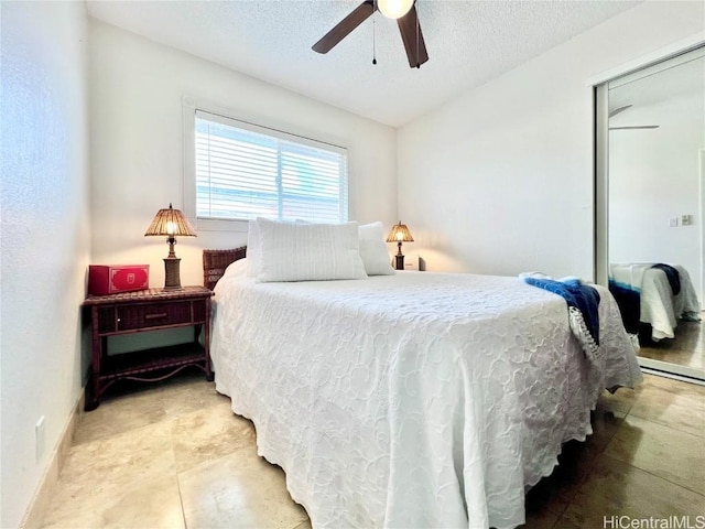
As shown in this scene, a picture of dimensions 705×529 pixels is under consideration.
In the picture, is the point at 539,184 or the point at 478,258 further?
the point at 478,258

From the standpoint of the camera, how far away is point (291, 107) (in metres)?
3.05

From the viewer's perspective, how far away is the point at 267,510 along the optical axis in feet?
3.42

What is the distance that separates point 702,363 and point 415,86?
10.5 feet

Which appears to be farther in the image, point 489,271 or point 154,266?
point 489,271

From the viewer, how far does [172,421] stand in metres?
1.62

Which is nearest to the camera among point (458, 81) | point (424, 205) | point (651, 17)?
point (651, 17)

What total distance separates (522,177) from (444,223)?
93 centimetres

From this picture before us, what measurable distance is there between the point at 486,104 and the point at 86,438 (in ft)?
13.0

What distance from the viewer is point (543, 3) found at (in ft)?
6.84

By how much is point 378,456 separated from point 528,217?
2.67 m

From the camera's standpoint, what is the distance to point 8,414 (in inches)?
30.9

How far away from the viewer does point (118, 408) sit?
1.75 m

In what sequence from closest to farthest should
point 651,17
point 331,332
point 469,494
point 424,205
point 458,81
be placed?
point 469,494
point 331,332
point 651,17
point 458,81
point 424,205

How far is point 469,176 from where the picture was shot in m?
3.22

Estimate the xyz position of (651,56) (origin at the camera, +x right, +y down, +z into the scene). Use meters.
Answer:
(2.08, -1.44, 2.08)

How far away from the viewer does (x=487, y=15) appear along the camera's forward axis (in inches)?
85.3

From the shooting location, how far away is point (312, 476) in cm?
101

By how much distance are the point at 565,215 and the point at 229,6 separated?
2.99 meters

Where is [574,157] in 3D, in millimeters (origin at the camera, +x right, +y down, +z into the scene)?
(1831, -886, 2471)

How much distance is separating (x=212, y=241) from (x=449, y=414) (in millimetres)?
2449

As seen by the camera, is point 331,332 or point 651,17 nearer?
point 331,332

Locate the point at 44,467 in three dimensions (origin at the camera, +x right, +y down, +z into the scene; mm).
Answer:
(-1069, 706, 1040)
